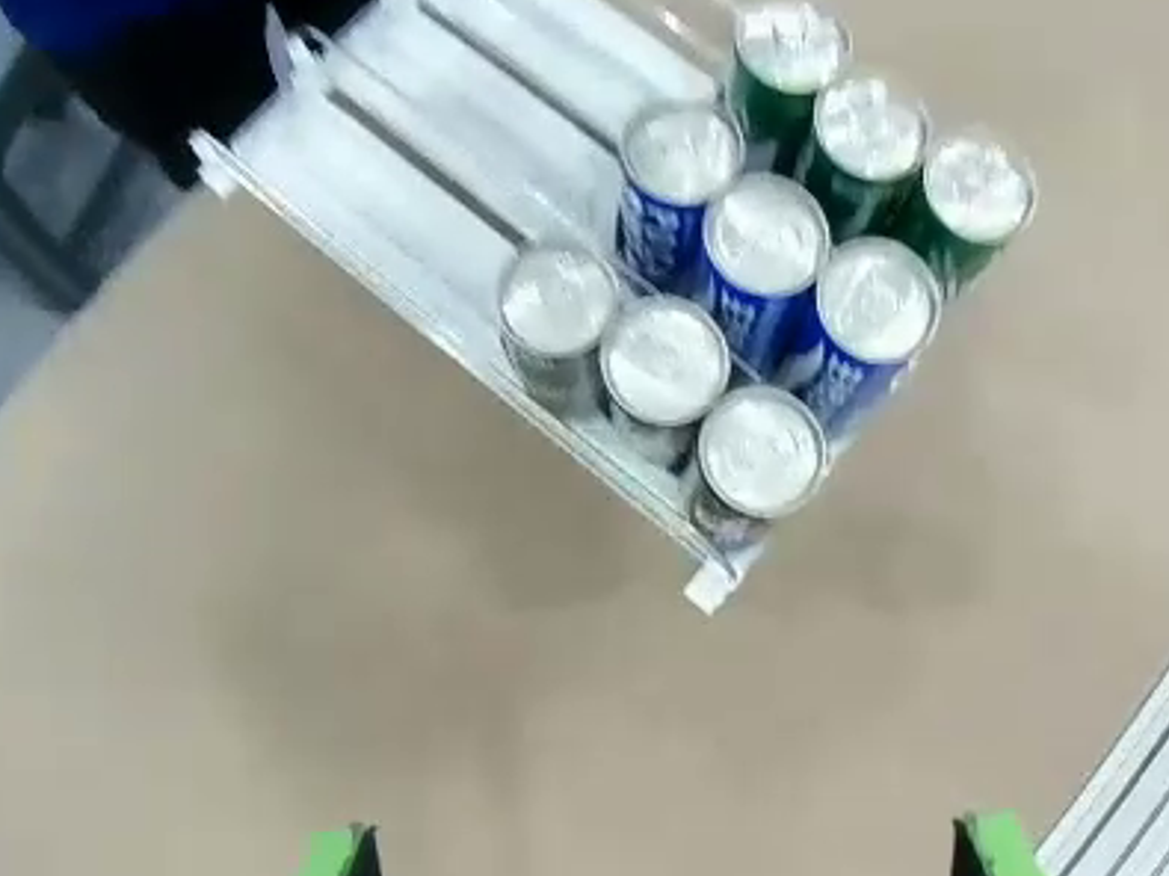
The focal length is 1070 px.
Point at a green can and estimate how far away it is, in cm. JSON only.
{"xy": [859, 161], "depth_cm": 43.2}
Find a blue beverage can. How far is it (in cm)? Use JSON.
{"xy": [767, 235], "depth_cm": 42.4}
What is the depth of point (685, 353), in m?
0.432
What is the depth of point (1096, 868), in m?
0.662
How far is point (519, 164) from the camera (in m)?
0.567
